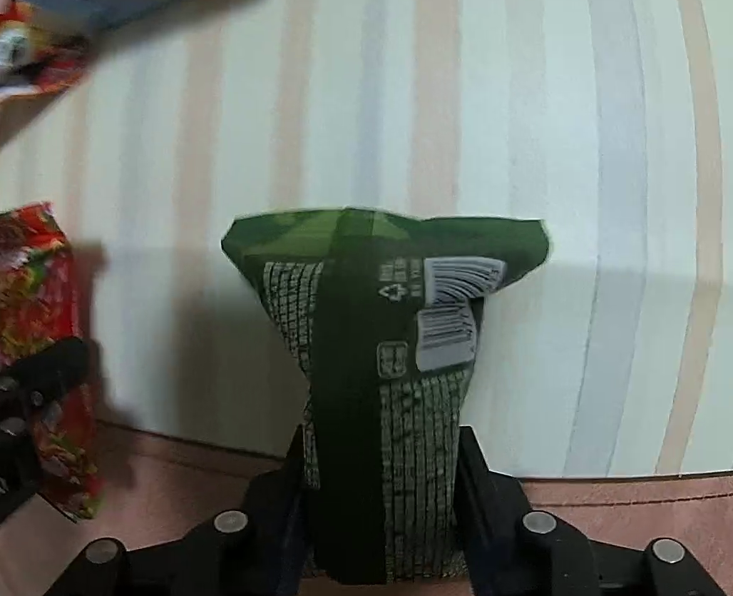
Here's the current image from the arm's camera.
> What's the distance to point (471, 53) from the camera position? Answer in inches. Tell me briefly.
Roughly 4.5 inches from the viewpoint.
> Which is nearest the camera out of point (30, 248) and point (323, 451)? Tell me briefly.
Point (323, 451), by the look of it.
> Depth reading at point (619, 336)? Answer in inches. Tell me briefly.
Looks like 4.6 inches.
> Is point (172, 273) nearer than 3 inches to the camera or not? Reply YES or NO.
NO
